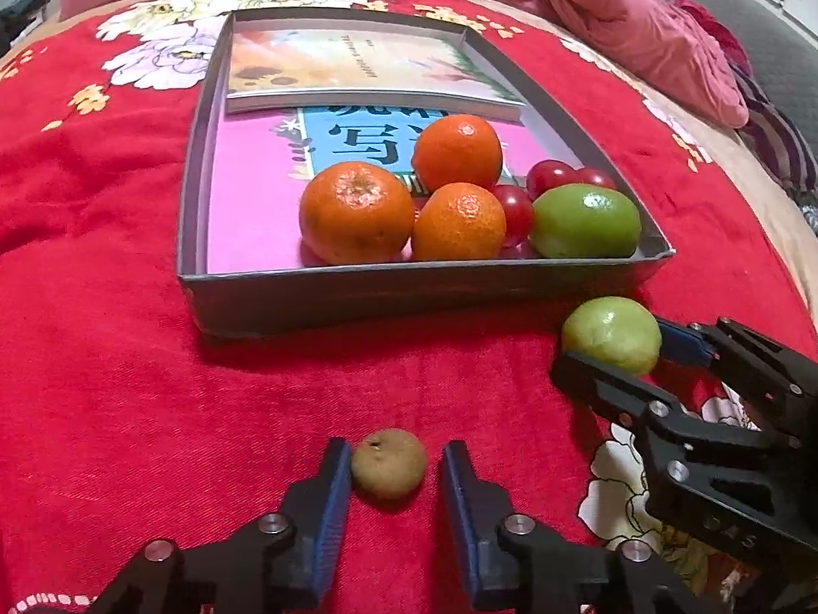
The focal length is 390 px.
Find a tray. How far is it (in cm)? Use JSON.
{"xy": [409, 291], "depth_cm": 12.9}
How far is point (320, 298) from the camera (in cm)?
11.9
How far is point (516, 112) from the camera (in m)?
0.24
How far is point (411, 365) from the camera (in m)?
0.14
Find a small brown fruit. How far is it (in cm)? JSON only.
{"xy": [388, 473], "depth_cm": 10.8}
